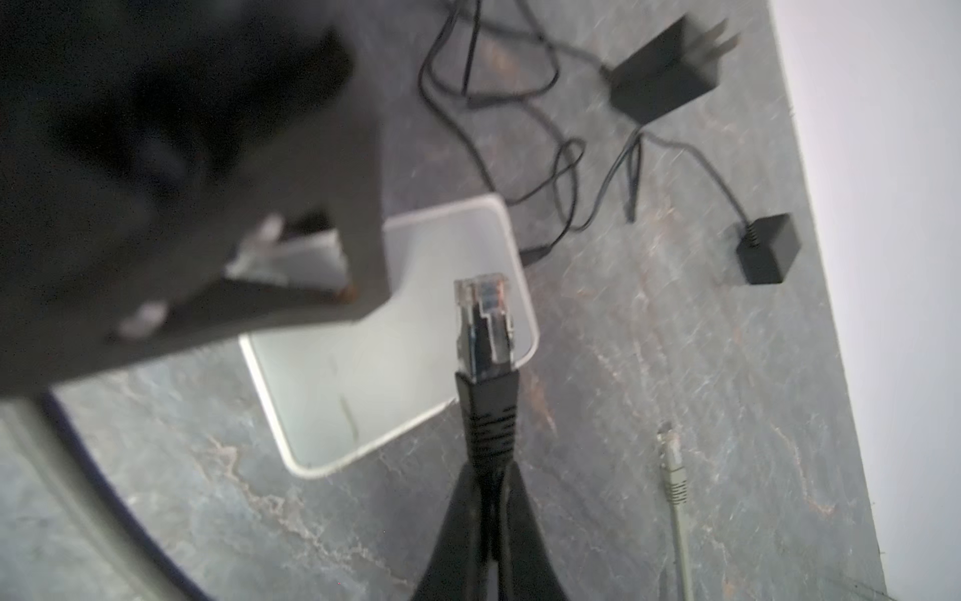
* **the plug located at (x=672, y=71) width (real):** 3.9 cm
